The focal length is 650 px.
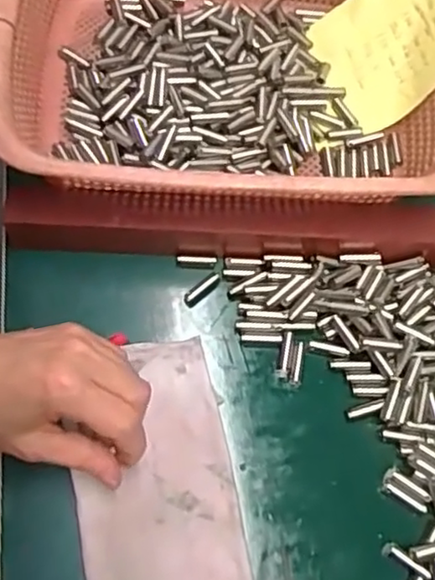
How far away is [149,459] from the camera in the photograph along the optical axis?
0.367m

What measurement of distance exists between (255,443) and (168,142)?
0.195m

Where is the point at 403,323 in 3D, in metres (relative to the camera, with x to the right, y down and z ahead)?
(0.112, 0.020, 0.394)

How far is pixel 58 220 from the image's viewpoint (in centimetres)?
37.6

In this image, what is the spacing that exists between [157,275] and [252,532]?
0.161 m

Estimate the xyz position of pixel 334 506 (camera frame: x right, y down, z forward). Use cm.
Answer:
(6.5, 12.1, 37.1)

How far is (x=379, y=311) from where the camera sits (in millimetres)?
392

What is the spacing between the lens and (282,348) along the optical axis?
0.398m

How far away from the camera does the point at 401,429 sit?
0.385 m

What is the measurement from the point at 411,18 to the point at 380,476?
303 millimetres

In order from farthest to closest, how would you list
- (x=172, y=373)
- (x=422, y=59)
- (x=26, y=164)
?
1. (x=422, y=59)
2. (x=172, y=373)
3. (x=26, y=164)

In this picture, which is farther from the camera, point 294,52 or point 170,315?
point 294,52

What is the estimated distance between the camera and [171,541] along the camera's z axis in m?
0.352

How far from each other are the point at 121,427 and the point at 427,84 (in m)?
0.298

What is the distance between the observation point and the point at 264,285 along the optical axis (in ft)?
1.321

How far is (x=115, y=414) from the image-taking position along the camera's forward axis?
0.313 meters

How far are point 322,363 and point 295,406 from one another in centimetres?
3.2

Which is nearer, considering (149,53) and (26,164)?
(26,164)

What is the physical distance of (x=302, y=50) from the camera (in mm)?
471

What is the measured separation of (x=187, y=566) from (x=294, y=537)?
60 millimetres

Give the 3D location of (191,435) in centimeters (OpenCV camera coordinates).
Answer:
(-1.5, 8.3, 37.5)

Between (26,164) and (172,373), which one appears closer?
(26,164)

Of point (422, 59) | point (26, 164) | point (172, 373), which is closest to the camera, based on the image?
point (26, 164)
